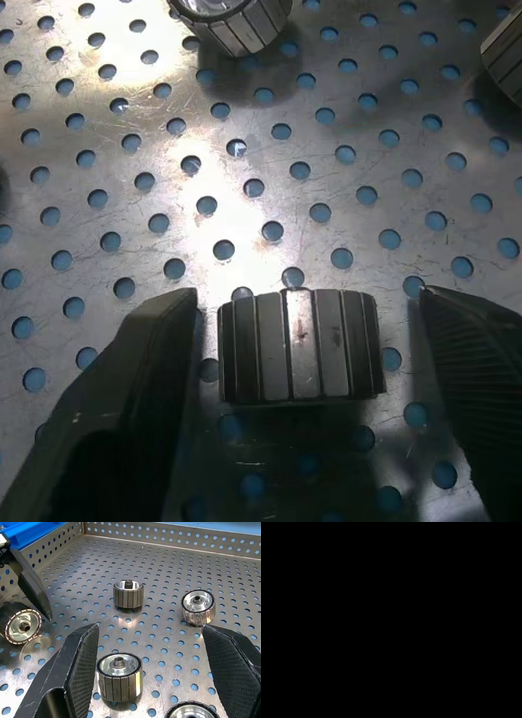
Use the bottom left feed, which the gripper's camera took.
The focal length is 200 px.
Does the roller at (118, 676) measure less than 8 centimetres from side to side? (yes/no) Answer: Yes.
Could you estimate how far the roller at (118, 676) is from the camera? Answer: 6.1 inches.
